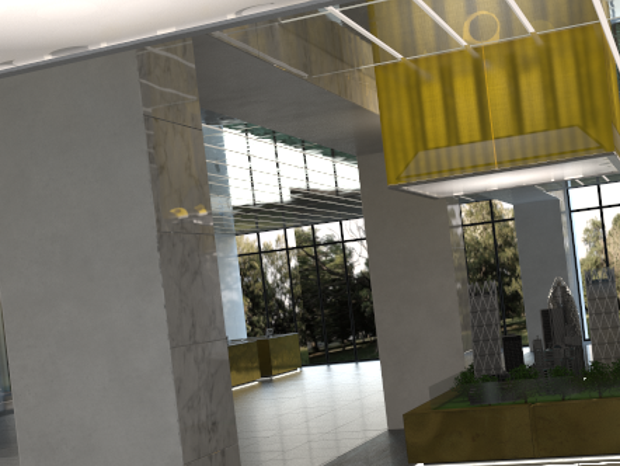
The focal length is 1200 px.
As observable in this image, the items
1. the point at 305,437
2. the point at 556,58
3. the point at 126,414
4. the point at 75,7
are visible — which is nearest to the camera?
the point at 75,7

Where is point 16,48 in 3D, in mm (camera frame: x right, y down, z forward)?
(-1582, -997, 6392)

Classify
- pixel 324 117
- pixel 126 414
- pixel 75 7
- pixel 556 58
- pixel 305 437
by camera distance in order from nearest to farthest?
pixel 75 7 → pixel 126 414 → pixel 556 58 → pixel 324 117 → pixel 305 437

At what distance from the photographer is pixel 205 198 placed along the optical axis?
11.4 metres

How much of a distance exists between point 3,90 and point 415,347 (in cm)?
1416

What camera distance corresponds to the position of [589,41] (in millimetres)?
16956

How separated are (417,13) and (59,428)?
710 centimetres

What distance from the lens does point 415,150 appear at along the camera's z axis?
17.6m

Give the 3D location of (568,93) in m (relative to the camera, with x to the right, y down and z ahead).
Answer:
(3.42, -1.85, 17.01)

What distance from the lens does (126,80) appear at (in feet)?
33.7

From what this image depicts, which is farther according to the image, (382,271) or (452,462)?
(382,271)

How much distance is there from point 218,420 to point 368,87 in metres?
8.56

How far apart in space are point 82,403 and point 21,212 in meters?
1.80

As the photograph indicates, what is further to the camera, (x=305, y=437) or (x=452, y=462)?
(x=305, y=437)

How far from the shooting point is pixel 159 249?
10.2 m

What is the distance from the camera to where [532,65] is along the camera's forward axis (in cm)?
1716

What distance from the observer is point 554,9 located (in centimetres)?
1569

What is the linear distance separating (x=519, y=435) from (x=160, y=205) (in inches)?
348

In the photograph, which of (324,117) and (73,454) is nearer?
(73,454)

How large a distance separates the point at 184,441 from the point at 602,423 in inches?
340

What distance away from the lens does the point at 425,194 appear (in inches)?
775

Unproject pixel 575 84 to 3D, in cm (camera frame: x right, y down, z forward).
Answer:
(351, -196, 1700)

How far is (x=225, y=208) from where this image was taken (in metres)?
38.0
